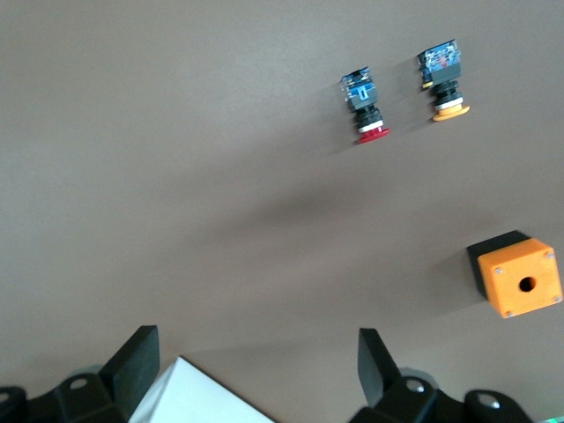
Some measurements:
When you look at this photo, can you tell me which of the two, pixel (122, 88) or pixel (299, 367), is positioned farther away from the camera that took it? pixel (299, 367)
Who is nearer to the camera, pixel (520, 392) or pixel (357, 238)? pixel (357, 238)
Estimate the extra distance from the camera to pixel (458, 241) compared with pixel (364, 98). 8.9 cm
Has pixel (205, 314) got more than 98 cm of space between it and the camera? no
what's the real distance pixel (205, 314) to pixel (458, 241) 37.4 cm
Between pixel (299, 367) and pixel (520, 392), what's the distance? 35.6 cm
